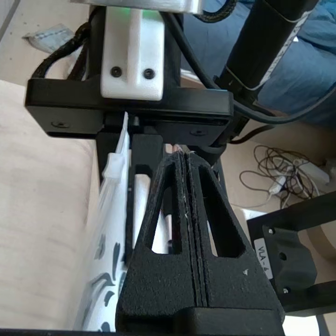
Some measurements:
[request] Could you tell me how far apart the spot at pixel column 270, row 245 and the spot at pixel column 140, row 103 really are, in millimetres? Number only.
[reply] 194
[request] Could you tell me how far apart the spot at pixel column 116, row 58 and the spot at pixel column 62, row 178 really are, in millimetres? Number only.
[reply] 215
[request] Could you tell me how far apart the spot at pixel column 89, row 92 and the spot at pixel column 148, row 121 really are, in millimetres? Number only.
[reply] 38
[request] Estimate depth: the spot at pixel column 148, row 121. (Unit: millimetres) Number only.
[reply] 183
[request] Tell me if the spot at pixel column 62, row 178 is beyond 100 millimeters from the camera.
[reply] Yes.
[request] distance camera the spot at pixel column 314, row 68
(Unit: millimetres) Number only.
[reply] 1589
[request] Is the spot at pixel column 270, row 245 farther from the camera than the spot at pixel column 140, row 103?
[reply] Yes.
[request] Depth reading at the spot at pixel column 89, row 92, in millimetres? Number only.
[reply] 170
